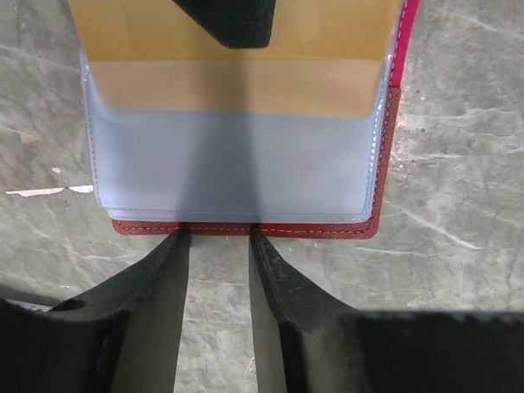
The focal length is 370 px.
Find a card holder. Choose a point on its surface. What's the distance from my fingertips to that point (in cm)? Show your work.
Where the fingertips would meet: at (219, 237), depth ≈ 14.9 cm
Card holder: at (242, 135), depth ≈ 12.0 cm
Ahead = object depth − fingertip depth = 12.0 − 14.9 = -2.9 cm
Right of the fingertips ≈ 0.8 cm
Down from the fingertips ≈ -3.6 cm
Straight-line distance = √(ahead² + right² + down²) = √((-2.9)² + 0.8² + (-3.6)²) = 4.7 cm
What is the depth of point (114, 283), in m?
0.089
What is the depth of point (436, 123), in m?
0.127
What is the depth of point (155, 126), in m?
0.120
